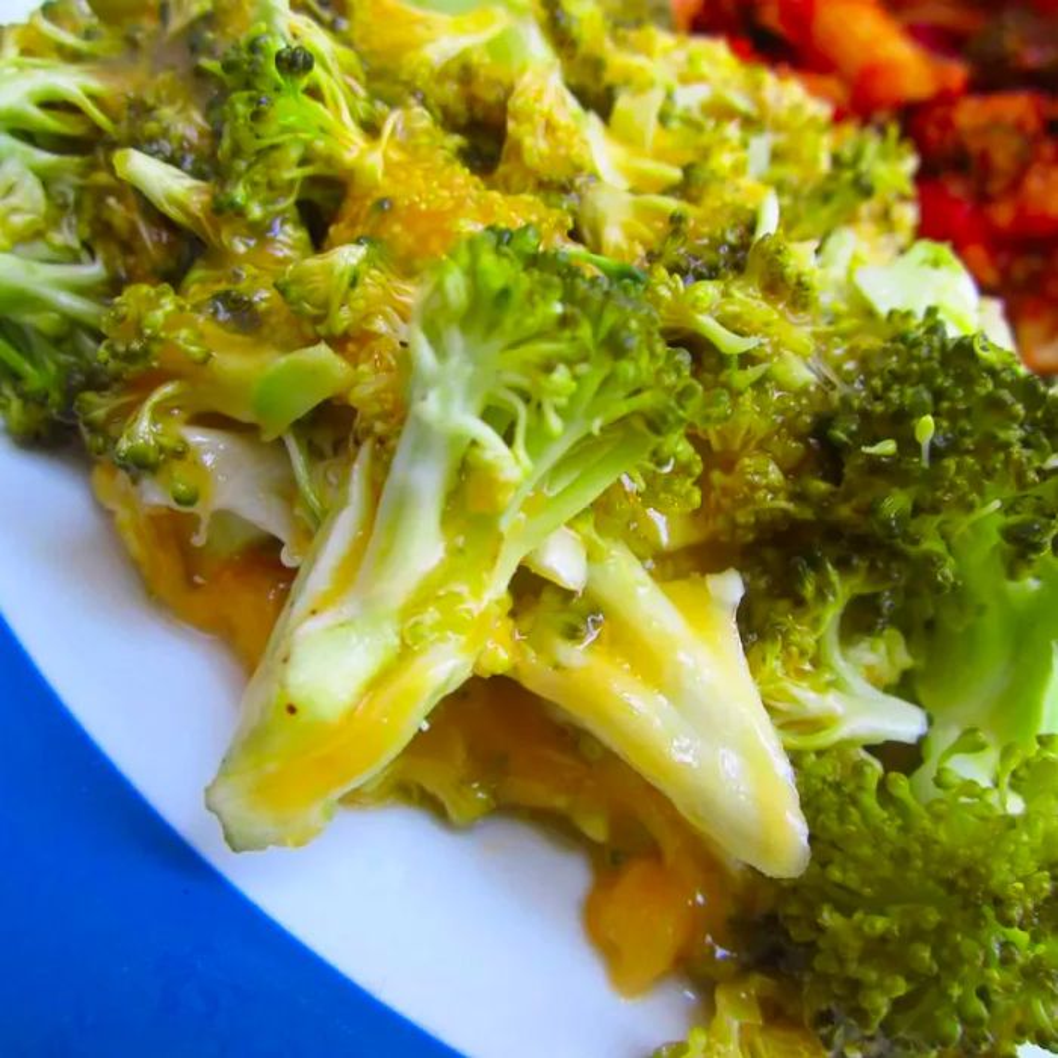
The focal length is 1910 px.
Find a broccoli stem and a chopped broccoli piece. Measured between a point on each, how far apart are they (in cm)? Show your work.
Broccoli stem: pixel (676, 705), depth ≈ 17.6 cm
Chopped broccoli piece: pixel (449, 516), depth ≈ 16.6 cm
Gap across the image ≈ 2.7 cm
Depth gap = 17.6 - 16.6 = 1.0 cm
Total distance = sqrt(gap across the image^2 + depth gap^2) = sqrt(2.7^2 + 1.0^2) = 2.9 cm
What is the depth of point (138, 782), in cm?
17.4
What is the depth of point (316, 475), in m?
0.180
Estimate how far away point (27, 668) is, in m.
0.175
